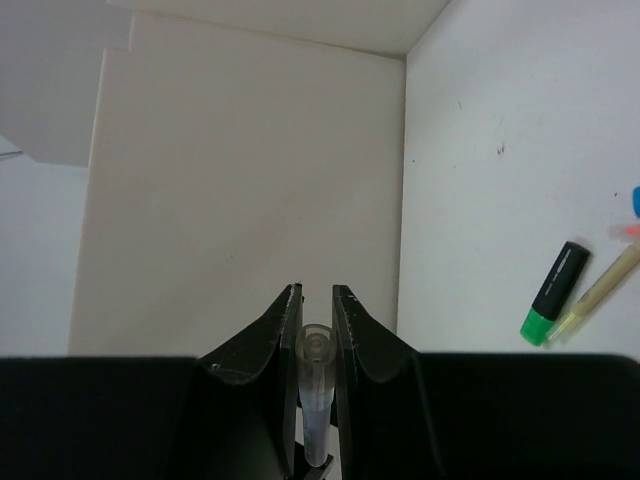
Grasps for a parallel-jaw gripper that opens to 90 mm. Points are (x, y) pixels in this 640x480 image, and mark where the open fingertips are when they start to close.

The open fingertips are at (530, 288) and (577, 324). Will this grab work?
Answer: Yes

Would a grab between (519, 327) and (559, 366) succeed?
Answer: No

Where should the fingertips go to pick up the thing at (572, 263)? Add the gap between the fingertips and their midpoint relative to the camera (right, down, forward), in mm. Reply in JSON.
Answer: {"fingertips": [[541, 283], [574, 308]], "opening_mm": 45, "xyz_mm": [227, 54, 368]}

